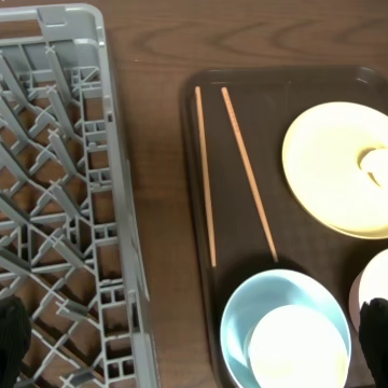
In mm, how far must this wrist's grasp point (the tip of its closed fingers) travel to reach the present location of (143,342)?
180

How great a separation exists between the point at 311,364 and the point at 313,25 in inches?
19.31

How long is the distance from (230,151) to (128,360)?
0.259 meters

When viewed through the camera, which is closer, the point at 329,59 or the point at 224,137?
the point at 224,137

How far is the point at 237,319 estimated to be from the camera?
308 mm

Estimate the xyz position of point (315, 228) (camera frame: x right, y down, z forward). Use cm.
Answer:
(14.0, 4.0, 40.4)

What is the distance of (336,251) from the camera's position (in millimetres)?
395

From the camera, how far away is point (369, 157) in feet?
1.396

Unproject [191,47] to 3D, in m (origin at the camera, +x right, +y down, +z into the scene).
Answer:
(-0.004, -0.214, 0.507)

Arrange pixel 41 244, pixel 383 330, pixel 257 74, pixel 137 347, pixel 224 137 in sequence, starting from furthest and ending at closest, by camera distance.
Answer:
pixel 257 74 > pixel 224 137 > pixel 41 244 > pixel 137 347 > pixel 383 330

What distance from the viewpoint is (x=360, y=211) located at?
0.415 m

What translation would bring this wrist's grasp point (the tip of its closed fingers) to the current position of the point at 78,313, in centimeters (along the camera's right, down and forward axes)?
(-10.6, 7.8, 22.8)

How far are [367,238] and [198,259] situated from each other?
0.197 metres

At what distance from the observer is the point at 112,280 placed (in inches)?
13.83

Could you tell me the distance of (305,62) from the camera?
20.17 inches

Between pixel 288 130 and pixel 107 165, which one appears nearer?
pixel 107 165

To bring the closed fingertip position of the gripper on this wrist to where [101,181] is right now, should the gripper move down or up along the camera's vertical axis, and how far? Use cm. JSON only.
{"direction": "up", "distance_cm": 4.8}

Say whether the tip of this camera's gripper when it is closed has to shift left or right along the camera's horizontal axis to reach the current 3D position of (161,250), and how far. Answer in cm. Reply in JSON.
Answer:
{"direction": "left", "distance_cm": 3.5}

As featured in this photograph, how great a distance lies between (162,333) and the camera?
13.80 inches

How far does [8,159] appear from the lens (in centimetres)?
34.3

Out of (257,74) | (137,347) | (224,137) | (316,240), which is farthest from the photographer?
(257,74)

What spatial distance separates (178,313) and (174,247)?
2.77 inches

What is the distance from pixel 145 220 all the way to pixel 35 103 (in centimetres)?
21.0

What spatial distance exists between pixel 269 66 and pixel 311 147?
0.476ft

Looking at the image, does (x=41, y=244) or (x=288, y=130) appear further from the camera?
(x=288, y=130)

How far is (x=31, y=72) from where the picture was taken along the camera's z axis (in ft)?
1.461

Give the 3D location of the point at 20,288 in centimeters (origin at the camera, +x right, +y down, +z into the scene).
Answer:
(-17.5, 9.6, 35.2)
